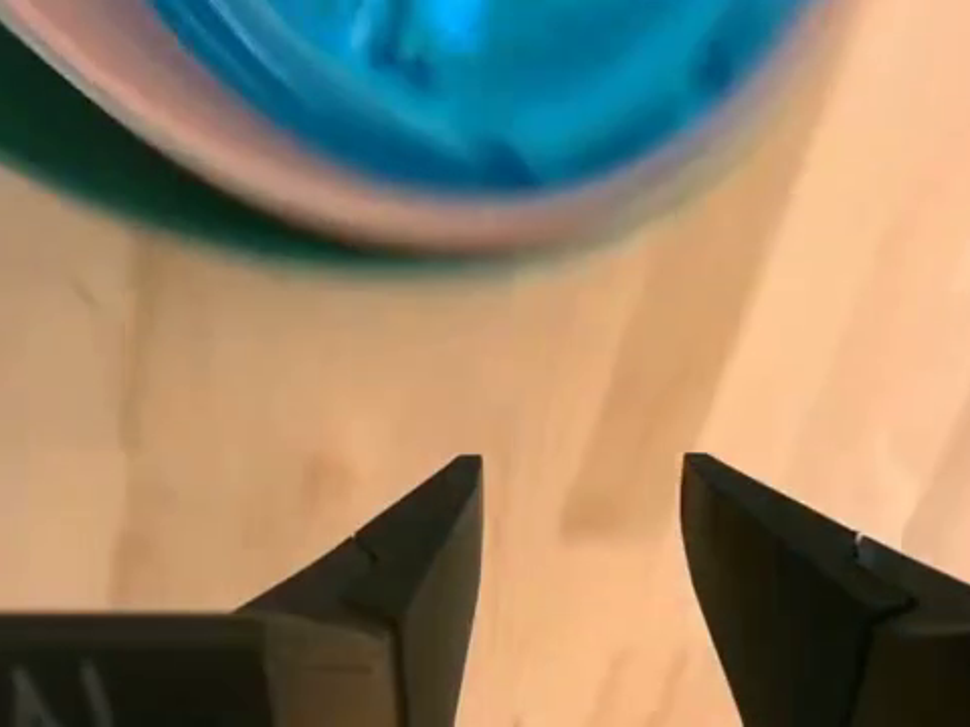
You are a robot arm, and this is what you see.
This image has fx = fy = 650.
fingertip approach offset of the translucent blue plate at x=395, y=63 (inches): 3
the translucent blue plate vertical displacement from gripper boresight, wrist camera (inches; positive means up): +3
